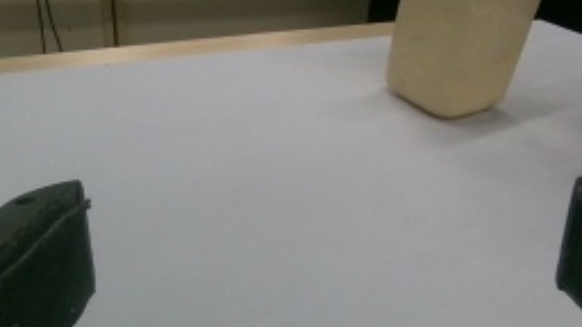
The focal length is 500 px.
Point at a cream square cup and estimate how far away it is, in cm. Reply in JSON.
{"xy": [467, 7], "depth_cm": 33.8}
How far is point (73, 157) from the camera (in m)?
0.300
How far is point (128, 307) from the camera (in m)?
0.209
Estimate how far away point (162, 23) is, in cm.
155.6
